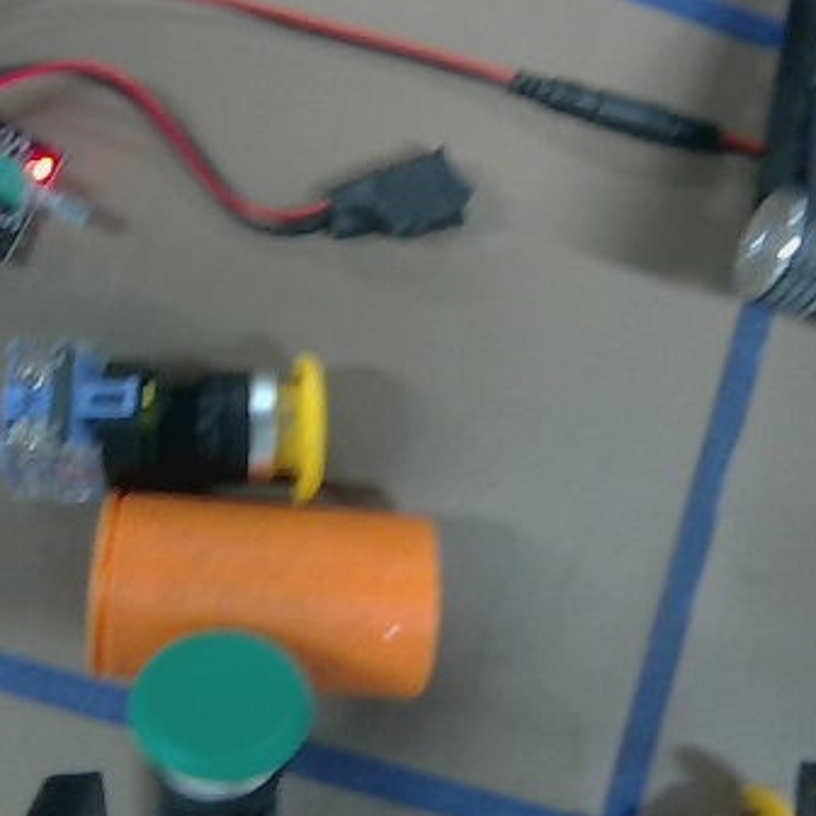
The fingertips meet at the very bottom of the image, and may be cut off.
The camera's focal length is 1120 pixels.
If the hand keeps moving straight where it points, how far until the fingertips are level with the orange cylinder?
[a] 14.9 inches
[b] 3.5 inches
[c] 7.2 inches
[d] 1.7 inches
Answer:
[b] 3.5 inches
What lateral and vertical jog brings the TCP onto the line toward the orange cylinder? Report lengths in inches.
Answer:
Left by 0.7 inches, up by 0.2 inches.
